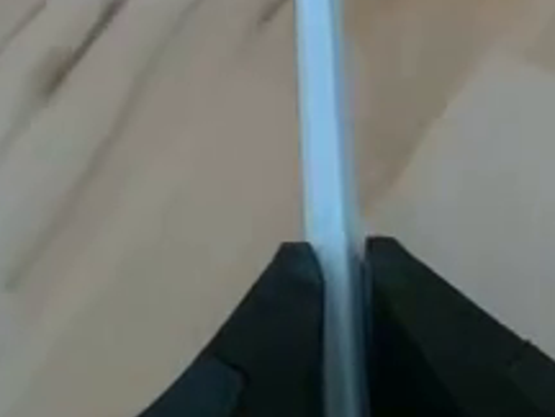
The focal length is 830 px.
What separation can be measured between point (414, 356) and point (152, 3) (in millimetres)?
134

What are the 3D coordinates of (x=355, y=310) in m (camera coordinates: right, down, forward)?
(0.009, 0.011, 0.094)

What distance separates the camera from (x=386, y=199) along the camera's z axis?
148 millimetres

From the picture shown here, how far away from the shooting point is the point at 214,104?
0.169 metres

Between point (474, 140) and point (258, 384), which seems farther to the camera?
point (474, 140)

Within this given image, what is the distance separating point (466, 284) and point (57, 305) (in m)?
0.075

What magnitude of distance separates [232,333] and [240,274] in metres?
0.070

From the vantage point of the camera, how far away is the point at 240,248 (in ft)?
0.500

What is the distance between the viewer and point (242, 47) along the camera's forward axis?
0.571 feet

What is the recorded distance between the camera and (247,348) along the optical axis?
0.076 metres

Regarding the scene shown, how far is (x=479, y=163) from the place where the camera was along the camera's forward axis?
14.6 cm

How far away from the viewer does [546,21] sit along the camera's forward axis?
15.6cm

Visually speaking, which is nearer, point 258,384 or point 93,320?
point 258,384

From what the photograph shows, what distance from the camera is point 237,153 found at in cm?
16.2

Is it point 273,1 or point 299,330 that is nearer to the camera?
point 299,330

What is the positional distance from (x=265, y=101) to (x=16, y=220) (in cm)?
5.7

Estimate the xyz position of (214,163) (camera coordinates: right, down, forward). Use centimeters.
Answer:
(-1.2, -0.9, 16.3)

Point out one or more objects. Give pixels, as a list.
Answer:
- pale pencil (312, 27)
